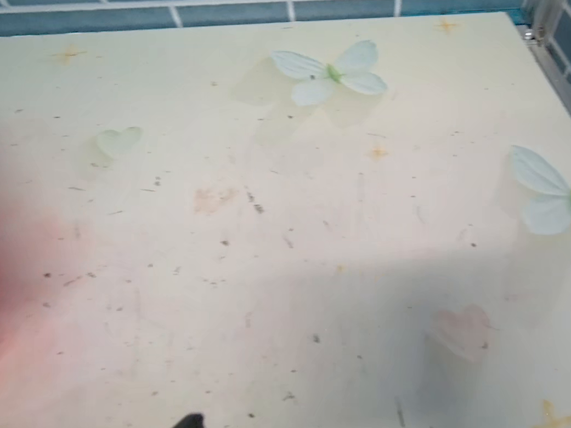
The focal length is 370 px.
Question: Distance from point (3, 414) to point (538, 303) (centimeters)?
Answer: 30.4 centimeters

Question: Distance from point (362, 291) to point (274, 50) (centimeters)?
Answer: 25.6 centimeters

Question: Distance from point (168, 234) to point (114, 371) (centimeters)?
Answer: 8.3 centimeters

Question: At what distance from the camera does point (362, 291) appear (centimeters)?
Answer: 23.4 centimeters

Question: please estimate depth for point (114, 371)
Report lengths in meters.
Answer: 0.237 meters

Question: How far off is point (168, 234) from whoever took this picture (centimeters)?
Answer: 28.1 centimeters

